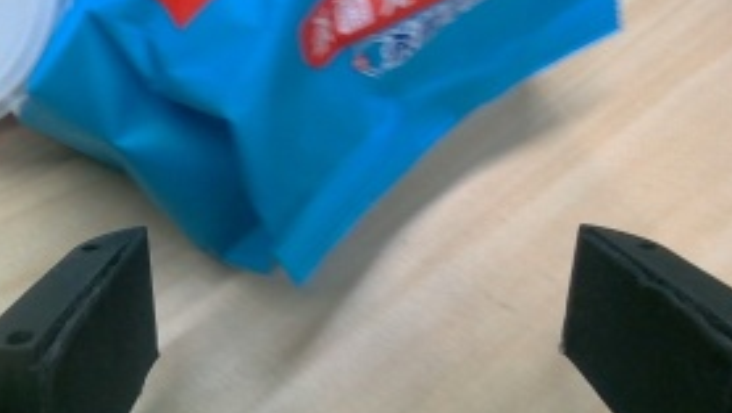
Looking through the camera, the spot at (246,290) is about 12 centimeters away.
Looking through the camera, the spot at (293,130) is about 9 centimeters away.
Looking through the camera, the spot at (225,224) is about 11 centimeters away.
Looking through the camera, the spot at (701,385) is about 7 centimeters away.
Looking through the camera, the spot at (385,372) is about 12 centimeters away.
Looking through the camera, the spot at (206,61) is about 9 centimeters away.
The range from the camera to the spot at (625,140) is 17 centimeters.
